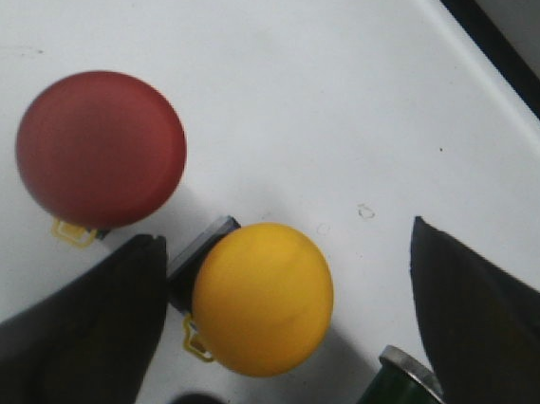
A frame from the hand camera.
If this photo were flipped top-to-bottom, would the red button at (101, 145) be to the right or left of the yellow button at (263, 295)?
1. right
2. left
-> 2
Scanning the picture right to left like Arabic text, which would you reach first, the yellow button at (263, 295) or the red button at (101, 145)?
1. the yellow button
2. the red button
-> 1
